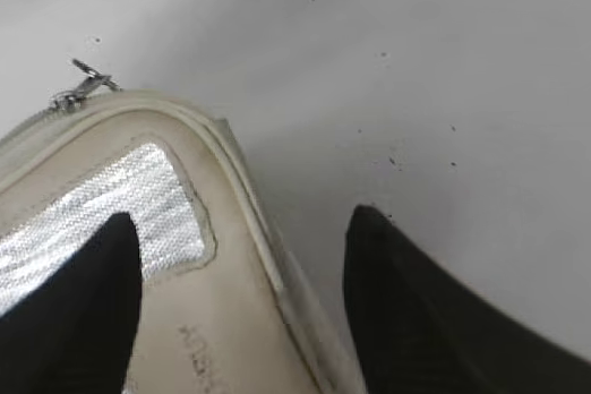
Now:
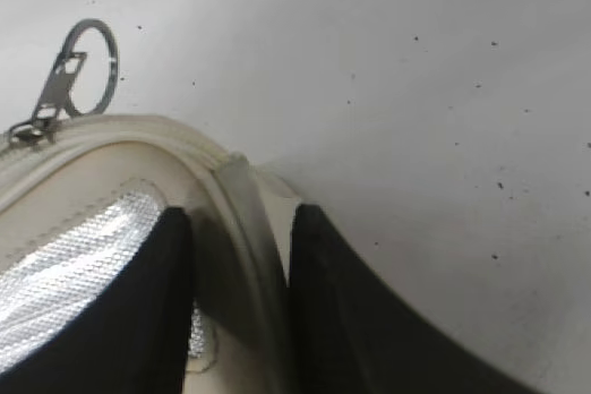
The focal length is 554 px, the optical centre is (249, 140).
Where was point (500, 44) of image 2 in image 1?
[387, 60]
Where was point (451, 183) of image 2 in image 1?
[358, 162]
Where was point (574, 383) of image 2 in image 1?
hidden
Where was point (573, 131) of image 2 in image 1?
[439, 120]
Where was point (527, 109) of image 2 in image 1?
[407, 105]
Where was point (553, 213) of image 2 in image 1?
[429, 178]
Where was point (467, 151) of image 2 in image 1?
[368, 137]
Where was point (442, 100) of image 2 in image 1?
[348, 101]
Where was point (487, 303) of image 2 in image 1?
hidden
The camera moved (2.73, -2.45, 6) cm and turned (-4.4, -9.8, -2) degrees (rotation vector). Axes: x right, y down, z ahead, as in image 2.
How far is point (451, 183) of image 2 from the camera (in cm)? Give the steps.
Match in image 1: (358, 162)
Lens distortion: small
Without the rotation = (358, 162) rotated by (4.4, 9.8, 2) degrees = (461, 125)
Disparity in y = 125 - 183 = -58 px
Pixels from centre = 125 - 140 = -15 px
Depth = (focal length · move down - pixels from centre · move ahead) / disparity = (554 · (-2.45) - (-15) · 6) / (-58) = (-1357.3 - (-90)) / (-58) = -1267.3 / (-58) = 21.8 cm
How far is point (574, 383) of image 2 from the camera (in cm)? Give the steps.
Match in image 1: hidden, so can't triangulate
Estimated depth ≈ 20.1 cm
